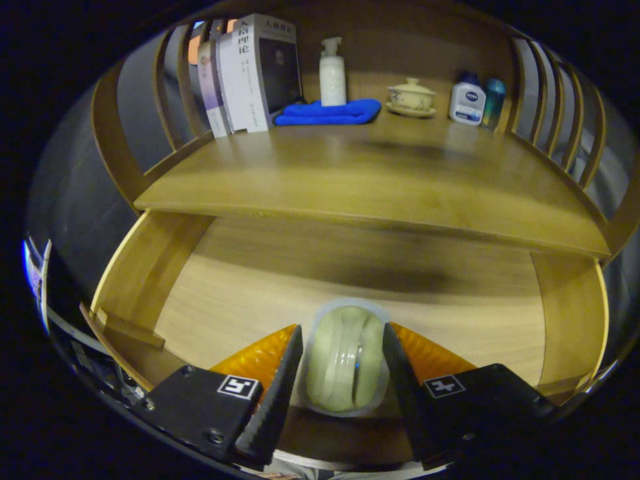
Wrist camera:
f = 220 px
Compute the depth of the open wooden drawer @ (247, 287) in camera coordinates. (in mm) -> 243
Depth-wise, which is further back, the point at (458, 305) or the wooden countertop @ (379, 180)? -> point at (458, 305)
